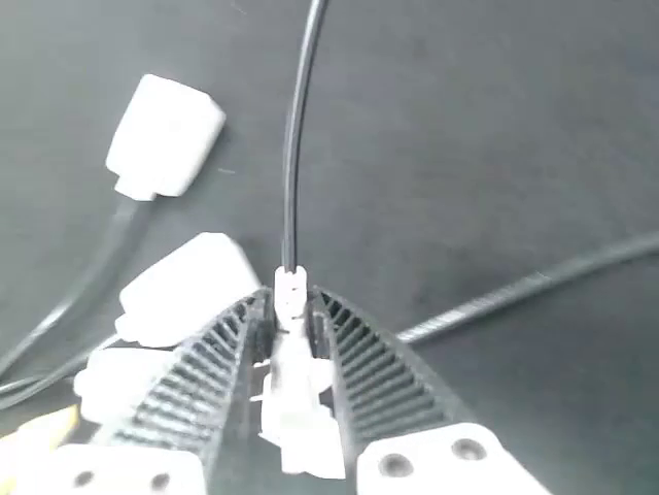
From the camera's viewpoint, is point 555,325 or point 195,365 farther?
point 555,325

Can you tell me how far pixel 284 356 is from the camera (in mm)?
121

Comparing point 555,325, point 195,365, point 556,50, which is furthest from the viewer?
point 556,50

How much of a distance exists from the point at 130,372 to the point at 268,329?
9.5 cm

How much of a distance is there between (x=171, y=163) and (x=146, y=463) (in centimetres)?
16.2

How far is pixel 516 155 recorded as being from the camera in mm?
192

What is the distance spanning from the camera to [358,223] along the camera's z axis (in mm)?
200

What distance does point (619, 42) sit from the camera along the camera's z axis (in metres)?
0.192

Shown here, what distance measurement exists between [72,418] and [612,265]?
0.684ft

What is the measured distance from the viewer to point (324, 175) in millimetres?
210

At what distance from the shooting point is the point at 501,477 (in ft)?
0.237

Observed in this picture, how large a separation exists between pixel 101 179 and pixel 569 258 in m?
0.219

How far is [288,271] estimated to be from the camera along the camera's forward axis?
132mm

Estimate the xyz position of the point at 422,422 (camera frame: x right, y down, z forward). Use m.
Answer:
(0.018, 0.033, 0.086)

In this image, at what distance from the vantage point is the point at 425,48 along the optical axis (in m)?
0.214

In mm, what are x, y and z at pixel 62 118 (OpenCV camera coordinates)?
(-144, -67, 258)

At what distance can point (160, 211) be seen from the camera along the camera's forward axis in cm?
22.6

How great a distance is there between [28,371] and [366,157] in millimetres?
187

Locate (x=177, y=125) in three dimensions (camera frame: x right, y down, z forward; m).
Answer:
(-0.066, -0.053, 0.213)

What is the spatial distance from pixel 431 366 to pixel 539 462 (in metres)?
0.047

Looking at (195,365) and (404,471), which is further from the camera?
(195,365)

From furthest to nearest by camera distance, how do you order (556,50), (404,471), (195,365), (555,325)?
(556,50) > (555,325) > (195,365) > (404,471)
